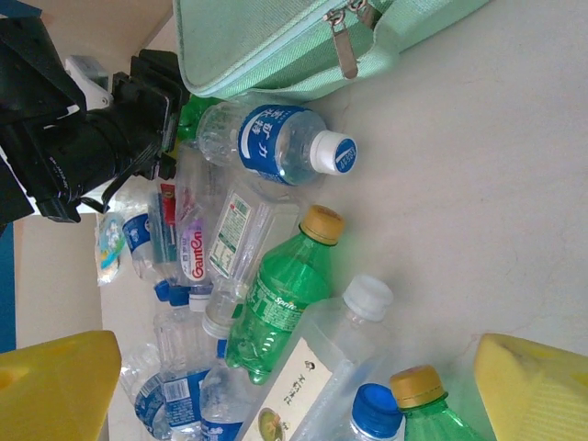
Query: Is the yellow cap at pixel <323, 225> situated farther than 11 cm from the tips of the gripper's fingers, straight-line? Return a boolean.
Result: true
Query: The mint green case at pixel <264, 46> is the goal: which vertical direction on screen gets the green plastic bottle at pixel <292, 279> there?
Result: up
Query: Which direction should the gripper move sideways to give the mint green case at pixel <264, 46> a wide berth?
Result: right
